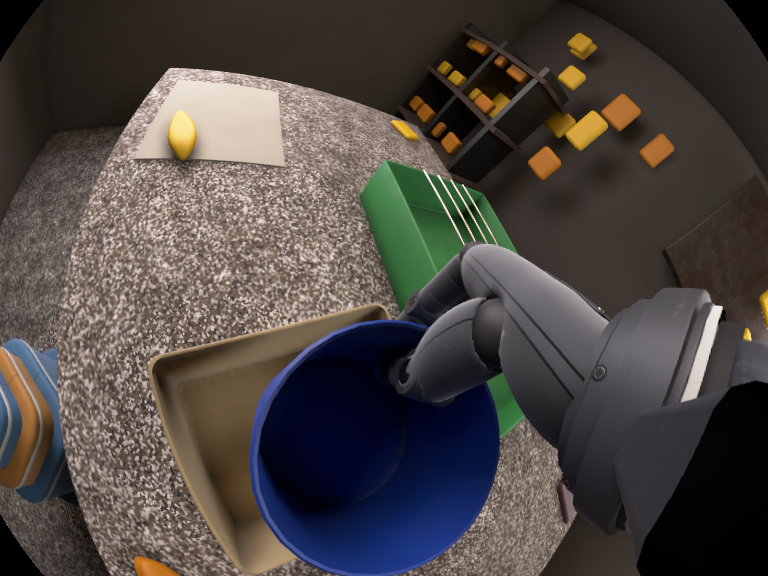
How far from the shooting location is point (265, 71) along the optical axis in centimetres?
120.5

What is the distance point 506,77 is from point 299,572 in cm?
221.6

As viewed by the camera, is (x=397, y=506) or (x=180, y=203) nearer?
(x=397, y=506)

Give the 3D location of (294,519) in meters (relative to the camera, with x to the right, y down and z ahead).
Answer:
(-0.045, 0.116, 0.094)

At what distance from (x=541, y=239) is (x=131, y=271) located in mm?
1821

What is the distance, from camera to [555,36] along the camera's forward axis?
1019 millimetres

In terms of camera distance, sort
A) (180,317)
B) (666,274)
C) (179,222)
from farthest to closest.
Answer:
(666,274), (179,222), (180,317)

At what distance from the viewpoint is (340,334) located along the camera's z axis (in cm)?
10.4

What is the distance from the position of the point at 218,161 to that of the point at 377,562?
2.212 feet

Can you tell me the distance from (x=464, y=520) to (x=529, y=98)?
162.4cm

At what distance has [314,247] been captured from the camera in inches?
20.24

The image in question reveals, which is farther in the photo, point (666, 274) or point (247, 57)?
point (247, 57)

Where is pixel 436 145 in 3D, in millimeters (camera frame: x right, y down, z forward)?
(356, -967, 1625)

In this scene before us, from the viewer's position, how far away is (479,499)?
4.15 inches

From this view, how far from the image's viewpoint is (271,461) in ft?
0.465

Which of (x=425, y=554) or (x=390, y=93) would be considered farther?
(x=390, y=93)

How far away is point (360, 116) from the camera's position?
932 mm

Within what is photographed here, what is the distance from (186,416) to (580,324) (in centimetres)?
40.2

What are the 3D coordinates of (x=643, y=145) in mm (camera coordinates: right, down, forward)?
(1426, -783, 824)

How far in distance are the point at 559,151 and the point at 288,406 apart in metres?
1.846

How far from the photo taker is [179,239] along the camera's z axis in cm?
36.2

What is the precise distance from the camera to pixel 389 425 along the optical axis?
19.0 cm

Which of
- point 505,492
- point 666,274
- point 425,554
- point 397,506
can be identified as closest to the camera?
point 425,554
